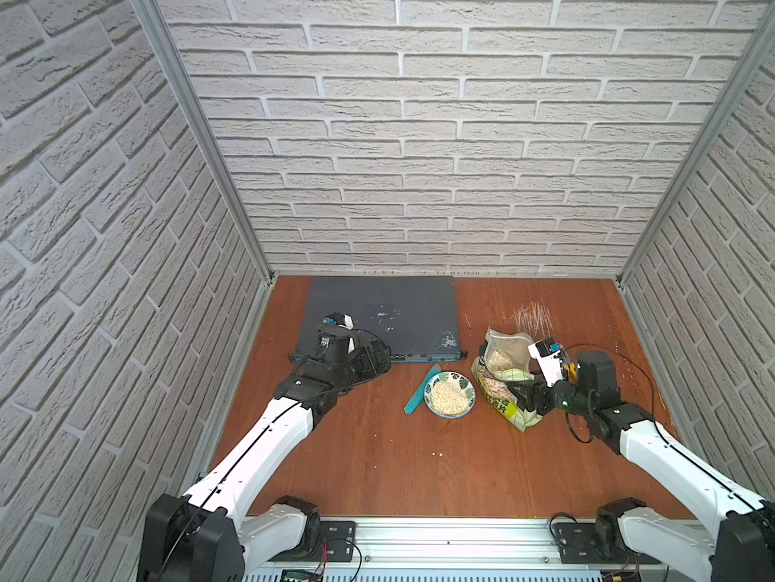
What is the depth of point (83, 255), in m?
0.594
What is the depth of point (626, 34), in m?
0.754
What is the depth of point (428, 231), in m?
1.148
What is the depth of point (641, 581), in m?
0.720
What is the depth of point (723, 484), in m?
0.469
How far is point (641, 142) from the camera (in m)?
0.927
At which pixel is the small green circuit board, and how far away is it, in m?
(290, 578), 0.736 m
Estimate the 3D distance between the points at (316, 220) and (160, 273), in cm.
45.2
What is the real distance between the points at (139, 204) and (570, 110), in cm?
92.9
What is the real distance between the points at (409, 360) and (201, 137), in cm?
73.9
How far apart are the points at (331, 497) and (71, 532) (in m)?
0.420
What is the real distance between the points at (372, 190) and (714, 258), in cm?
86.4
